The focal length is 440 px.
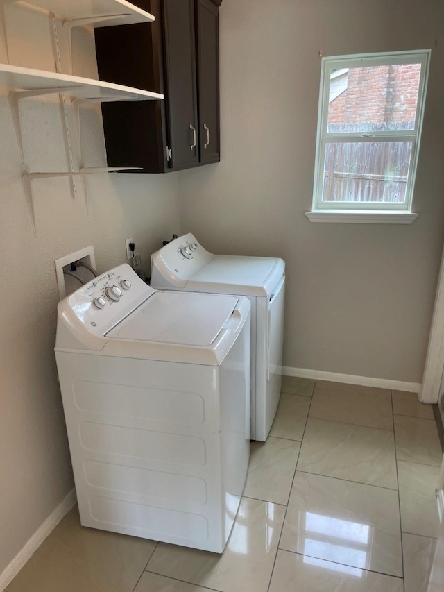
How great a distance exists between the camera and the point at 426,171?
2.34 m

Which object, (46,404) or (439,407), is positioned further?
(439,407)

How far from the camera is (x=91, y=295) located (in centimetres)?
167

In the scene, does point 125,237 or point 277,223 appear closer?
point 125,237

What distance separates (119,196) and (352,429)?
1.76 m

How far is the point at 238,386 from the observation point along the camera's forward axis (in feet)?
5.75

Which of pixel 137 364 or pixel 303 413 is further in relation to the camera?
pixel 303 413

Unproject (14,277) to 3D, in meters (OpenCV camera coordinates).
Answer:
(-0.73, -0.06, 1.53)

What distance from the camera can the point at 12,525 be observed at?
5.31 ft

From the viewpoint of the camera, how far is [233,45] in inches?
96.0

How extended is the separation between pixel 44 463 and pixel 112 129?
145 cm

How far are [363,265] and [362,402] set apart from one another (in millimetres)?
836

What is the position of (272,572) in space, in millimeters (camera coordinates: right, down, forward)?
(192, 1038, 1638)

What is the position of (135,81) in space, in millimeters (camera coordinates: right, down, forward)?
(-361, -897, 1823)

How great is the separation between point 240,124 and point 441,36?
1.09 metres

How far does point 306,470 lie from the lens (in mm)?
2133

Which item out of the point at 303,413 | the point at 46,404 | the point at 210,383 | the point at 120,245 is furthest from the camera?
the point at 303,413

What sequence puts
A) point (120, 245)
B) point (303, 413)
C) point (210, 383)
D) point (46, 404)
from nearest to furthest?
point (210, 383)
point (46, 404)
point (120, 245)
point (303, 413)

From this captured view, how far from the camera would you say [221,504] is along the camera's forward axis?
163 centimetres

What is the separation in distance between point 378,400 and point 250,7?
2374mm

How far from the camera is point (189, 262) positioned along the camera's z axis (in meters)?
2.36

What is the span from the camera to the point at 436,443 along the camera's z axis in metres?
2.31

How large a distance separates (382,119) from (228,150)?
34.9 inches
